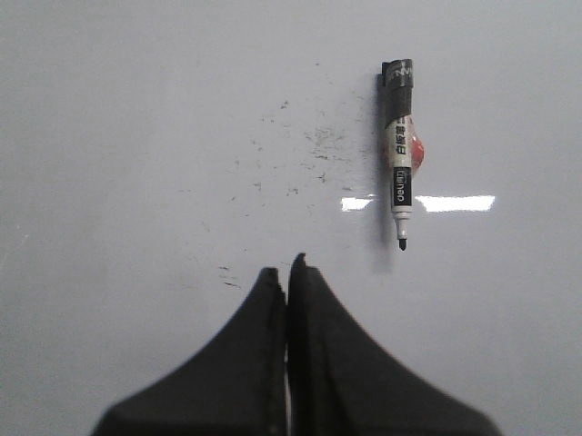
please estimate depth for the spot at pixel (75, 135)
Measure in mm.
Depth: 368 millimeters.
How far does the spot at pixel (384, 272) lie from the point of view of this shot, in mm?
Its depth is about 348 millimeters.
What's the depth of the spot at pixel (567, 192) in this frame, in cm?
34.2 centimeters.
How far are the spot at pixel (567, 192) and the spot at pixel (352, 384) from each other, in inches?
It's about 13.5 inches.
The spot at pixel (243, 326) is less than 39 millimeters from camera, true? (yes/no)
no
